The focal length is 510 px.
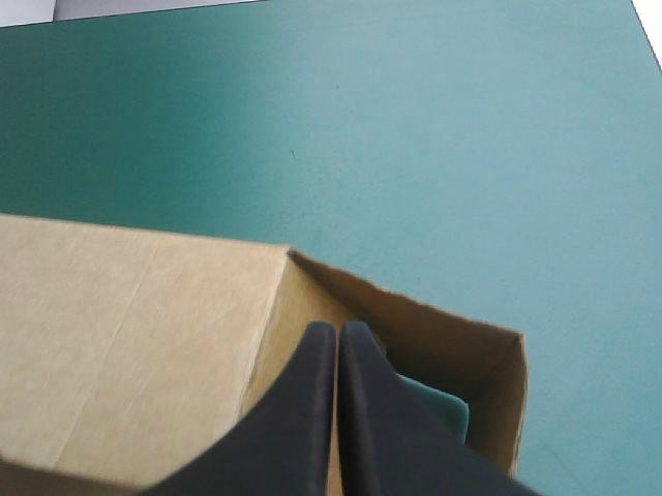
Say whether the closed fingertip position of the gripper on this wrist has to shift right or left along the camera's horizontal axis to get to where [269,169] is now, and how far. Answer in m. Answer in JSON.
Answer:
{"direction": "left", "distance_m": 0.058}

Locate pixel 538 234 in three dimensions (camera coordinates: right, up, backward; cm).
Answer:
(17.1, -0.8, -42.2)

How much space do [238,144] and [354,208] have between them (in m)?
0.136

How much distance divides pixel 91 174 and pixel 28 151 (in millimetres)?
80

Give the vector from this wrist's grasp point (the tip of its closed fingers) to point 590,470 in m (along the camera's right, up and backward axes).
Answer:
(0.171, -0.131, -0.219)

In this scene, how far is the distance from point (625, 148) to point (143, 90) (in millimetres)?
471

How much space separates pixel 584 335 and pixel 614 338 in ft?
0.068

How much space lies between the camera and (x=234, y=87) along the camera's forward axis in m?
0.533

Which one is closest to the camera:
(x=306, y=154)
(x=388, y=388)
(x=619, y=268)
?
(x=388, y=388)

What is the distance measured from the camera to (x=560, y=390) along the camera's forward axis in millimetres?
365

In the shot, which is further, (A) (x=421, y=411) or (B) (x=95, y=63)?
(B) (x=95, y=63)

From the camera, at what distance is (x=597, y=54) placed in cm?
50.1

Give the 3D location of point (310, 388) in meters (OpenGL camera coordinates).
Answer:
(-0.003, -0.028, -0.088)

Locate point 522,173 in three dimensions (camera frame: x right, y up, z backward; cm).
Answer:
(16.9, 4.5, -45.0)

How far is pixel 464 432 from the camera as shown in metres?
0.357

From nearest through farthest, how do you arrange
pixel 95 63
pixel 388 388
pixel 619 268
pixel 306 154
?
1. pixel 388 388
2. pixel 619 268
3. pixel 306 154
4. pixel 95 63

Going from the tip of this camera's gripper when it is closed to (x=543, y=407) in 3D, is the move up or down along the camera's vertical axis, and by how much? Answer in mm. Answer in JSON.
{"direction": "down", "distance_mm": 97}

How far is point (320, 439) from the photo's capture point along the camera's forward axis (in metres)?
0.074

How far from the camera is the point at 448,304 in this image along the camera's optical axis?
40.2 cm

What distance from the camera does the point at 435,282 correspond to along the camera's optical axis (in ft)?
1.350

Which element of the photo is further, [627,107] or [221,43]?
[221,43]

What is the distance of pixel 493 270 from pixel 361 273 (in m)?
0.106

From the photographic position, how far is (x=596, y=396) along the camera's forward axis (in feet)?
1.187

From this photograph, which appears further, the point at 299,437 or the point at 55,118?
the point at 55,118

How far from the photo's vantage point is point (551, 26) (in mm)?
524

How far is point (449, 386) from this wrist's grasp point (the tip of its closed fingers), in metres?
0.264

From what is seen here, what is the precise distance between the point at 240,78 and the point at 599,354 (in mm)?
416
